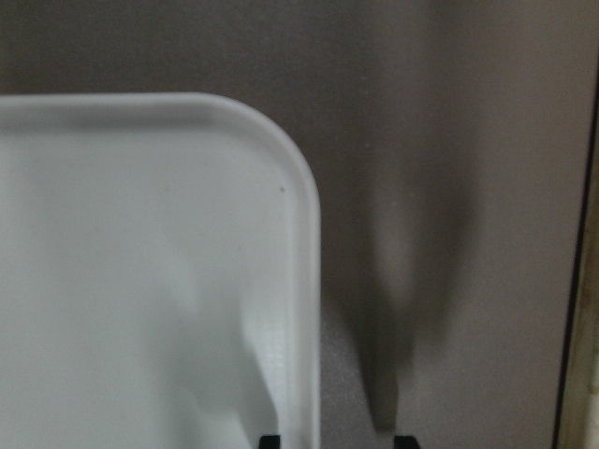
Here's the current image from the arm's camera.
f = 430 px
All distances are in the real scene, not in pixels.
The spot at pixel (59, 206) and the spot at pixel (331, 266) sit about 3 inches from each other.
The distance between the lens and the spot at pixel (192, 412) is 6 inches.
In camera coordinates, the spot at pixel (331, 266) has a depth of 6 inches.
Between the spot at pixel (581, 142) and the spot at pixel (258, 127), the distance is 4 inches.
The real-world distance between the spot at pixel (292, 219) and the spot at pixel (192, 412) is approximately 3 inches.
